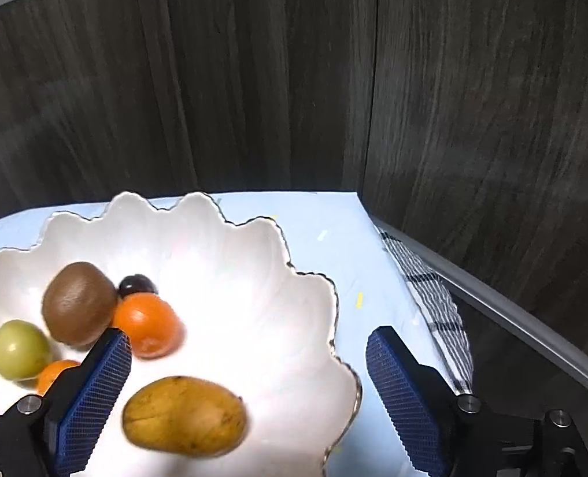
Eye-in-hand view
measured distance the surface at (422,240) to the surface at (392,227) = 39 mm
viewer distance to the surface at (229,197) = 367 mm
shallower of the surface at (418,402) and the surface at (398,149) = the surface at (418,402)
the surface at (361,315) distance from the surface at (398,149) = 173 mm
